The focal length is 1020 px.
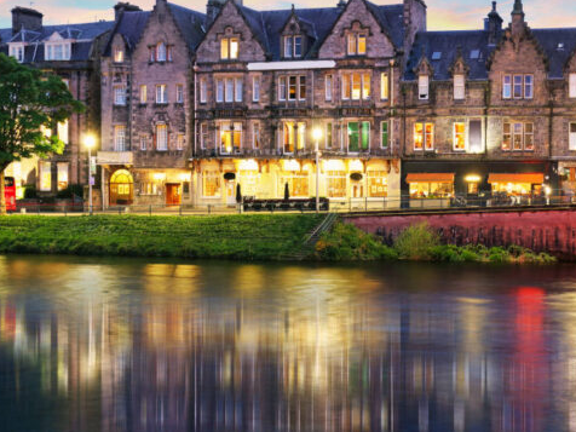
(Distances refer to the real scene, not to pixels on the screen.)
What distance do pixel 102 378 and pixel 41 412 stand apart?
4224mm

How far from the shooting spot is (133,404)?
78.8 feet

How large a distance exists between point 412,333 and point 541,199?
95.9ft

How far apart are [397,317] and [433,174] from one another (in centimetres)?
3831

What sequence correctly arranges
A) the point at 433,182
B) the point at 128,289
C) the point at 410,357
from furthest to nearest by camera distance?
1. the point at 433,182
2. the point at 128,289
3. the point at 410,357

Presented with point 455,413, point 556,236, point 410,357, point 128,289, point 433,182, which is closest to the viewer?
point 455,413

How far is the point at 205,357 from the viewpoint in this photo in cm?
3030

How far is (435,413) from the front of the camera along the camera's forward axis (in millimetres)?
22931

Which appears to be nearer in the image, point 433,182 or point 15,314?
point 15,314

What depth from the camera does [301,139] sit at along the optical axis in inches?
3116

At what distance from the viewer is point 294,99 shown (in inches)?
3132

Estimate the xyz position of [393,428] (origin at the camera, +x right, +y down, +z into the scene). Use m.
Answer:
(2.24, 4.49, 21.47)

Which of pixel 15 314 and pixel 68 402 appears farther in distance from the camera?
pixel 15 314

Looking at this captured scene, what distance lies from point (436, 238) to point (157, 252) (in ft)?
56.7

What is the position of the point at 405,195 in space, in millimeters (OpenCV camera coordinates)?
(8740, -1522, 75501)

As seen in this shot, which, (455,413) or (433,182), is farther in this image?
(433,182)

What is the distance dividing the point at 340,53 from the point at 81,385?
181 ft

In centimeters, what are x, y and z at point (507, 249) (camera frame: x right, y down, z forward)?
(1300, 200, 6005)

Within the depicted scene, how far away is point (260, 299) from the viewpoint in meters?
43.4

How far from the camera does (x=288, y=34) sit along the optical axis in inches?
3148

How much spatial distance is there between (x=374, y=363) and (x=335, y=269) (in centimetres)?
2673

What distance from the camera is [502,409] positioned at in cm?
2336

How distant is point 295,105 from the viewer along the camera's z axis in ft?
260
